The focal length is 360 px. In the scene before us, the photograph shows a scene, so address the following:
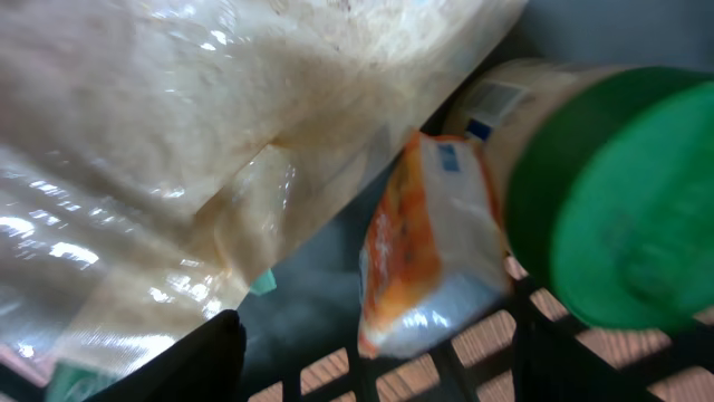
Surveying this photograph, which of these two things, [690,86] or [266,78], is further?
[266,78]

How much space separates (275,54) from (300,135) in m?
0.024

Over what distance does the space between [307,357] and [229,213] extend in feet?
0.363

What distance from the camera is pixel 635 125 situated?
7.5cm

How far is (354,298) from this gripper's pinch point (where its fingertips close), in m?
0.093

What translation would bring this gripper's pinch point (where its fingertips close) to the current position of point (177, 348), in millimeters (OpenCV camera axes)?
(-33, -6, -27)

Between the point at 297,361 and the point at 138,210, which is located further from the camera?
the point at 297,361

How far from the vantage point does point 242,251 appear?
11.7cm

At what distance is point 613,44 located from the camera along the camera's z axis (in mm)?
152

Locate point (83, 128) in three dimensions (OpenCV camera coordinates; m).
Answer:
(-0.067, -0.018, 0.088)

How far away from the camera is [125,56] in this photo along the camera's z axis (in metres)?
0.087

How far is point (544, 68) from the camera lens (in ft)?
0.377

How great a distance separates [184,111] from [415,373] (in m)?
0.136

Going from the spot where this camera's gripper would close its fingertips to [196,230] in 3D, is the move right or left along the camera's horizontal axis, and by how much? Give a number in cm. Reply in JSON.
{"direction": "left", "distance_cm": 5.0}

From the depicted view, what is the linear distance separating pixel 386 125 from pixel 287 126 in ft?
0.106

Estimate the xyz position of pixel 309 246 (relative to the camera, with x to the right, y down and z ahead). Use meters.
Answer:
(-0.023, 0.021, 0.173)

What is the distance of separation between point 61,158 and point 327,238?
105mm

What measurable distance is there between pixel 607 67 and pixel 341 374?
0.527 feet

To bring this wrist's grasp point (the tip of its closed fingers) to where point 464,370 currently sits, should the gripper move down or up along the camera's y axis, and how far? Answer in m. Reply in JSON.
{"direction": "down", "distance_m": 0.036}

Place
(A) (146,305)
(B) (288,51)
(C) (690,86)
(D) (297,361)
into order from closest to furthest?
(C) (690,86) → (B) (288,51) → (A) (146,305) → (D) (297,361)

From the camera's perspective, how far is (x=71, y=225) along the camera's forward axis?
103 mm

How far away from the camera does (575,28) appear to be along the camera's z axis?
0.485 feet

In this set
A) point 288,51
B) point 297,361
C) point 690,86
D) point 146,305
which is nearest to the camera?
point 690,86

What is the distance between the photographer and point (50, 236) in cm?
10.3

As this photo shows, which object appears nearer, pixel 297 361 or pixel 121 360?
pixel 121 360

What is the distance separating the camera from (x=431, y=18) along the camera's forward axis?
0.347 feet

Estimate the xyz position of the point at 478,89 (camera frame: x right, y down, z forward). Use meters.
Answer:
(0.044, -0.041, 0.132)
